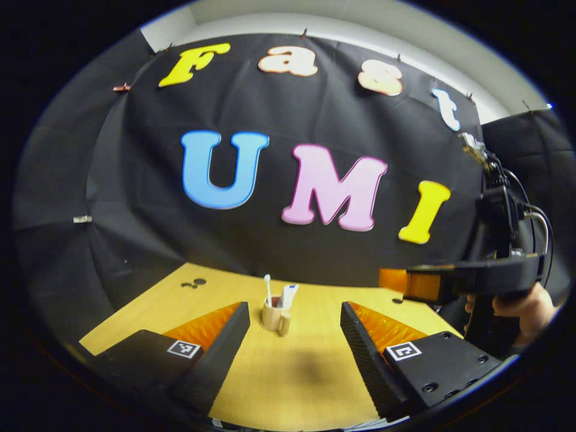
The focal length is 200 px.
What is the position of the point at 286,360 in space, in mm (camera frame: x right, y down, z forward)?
(-11, 401, 345)

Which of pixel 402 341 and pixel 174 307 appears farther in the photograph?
pixel 174 307

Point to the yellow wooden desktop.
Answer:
[298,371]

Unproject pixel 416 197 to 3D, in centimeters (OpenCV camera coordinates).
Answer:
(52.7, -9.2, 66.6)

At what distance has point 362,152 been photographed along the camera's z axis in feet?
2.140

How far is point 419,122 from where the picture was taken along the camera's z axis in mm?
587

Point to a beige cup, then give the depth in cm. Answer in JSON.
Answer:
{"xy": [276, 318], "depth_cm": 47.1}

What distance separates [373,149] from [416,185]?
0.247 metres

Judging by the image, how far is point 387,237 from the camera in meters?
0.709

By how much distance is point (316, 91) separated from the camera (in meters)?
0.602

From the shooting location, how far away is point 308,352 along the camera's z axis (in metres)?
0.381

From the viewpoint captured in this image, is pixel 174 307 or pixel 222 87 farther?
pixel 222 87

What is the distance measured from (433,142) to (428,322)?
2.864 feet

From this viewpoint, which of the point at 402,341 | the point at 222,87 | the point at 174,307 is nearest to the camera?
the point at 402,341

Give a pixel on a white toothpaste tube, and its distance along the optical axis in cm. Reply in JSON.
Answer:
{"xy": [289, 296], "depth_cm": 48.6}

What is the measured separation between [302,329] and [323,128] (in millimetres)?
779

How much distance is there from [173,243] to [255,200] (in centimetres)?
43.5

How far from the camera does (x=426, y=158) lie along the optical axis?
0.623m

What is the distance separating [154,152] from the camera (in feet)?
1.984

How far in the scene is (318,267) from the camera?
2.480 ft
